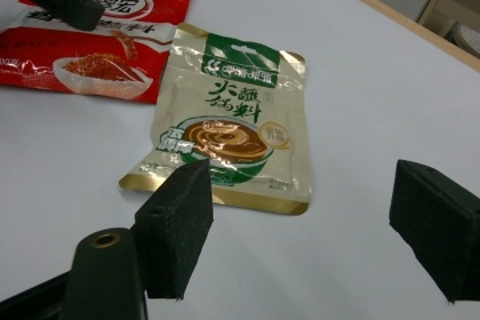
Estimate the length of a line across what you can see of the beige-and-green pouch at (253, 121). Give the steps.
Actual span ~ 12.5 cm
Endpoints: (156, 106), (307, 130)
Span in the image = sqrt((307 - 156)**2 + (130 - 106)**2) = 153 px
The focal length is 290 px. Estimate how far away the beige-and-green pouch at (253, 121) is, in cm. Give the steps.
Distance from the camera = focal length * actual span / span in the image = 290 * 12.5 / 153 = 23.7 cm
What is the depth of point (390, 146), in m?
0.259
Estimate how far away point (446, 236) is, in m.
0.075
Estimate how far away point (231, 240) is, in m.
0.182
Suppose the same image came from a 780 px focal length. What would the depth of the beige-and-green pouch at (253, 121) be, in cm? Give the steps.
Distance from the camera = focal length * actual span / span in the image = 780 * 12.5 / 153 = 63.7 cm
